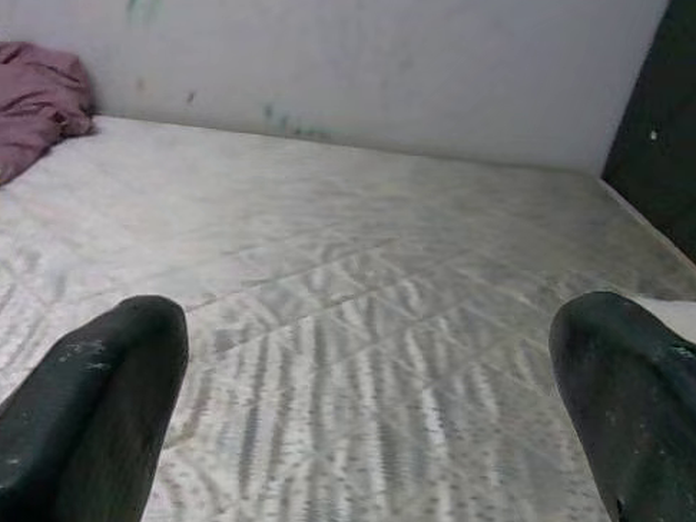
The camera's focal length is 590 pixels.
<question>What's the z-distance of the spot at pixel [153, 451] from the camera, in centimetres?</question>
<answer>8.8 cm or so.</answer>
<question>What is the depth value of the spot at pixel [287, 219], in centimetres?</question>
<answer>101.5 cm, roughly.</answer>
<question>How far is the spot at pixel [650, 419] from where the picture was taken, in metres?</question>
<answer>Somewhere near 0.074 m.</answer>
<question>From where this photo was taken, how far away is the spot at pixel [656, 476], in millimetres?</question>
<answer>About 73 mm from the camera.</answer>
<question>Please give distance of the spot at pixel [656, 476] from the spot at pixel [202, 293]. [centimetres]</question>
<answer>That's roughly 75.2 cm.</answer>
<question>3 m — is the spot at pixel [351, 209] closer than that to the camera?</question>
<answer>yes</answer>
